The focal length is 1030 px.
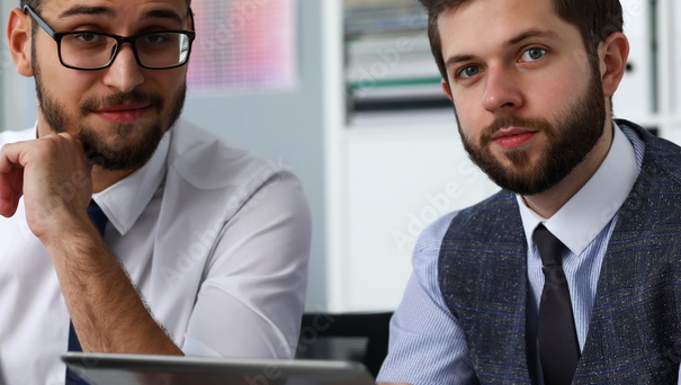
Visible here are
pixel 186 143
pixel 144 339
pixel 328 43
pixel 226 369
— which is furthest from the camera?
pixel 328 43

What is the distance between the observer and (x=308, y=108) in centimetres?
332

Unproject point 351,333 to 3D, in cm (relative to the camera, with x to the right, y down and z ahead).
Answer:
(2, 23, 170)

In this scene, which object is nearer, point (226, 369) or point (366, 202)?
point (226, 369)

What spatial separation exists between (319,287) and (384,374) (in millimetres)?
1883

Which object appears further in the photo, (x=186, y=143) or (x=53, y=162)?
(x=186, y=143)

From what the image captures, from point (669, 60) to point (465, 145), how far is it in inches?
43.0

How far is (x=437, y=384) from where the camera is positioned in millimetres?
1429

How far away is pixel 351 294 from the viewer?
265cm

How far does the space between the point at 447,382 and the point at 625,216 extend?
0.33m

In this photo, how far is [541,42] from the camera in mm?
1350

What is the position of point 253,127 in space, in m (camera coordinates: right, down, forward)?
(-0.28, -0.21, 3.38)

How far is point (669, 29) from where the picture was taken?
230 centimetres

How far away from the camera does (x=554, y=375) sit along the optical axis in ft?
4.41

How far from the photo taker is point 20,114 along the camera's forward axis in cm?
345

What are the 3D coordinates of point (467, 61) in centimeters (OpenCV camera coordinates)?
(17, -17, 137)

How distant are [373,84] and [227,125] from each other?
36.9 inches

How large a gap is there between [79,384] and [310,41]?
2103 millimetres

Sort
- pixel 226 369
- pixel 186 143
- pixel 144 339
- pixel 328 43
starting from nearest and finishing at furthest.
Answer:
1. pixel 226 369
2. pixel 144 339
3. pixel 186 143
4. pixel 328 43

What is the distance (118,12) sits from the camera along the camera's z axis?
148 centimetres

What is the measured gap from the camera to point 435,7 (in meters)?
1.43

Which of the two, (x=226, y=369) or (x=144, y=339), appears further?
(x=144, y=339)

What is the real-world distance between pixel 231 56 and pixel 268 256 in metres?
2.01
